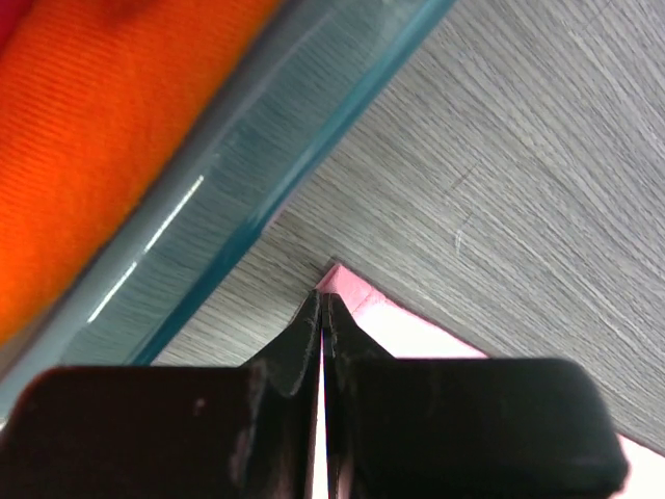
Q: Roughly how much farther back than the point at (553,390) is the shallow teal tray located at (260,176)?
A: About 4.2 inches.
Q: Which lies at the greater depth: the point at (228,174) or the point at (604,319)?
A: The point at (604,319).
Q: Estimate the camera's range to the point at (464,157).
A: About 5.8 inches.
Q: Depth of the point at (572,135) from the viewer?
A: About 6.0 inches.
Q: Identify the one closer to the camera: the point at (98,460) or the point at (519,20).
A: The point at (98,460).
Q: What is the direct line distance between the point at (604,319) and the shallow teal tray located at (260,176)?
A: About 6.8 inches.
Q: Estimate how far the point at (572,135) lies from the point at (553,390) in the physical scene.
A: About 5.9 inches.
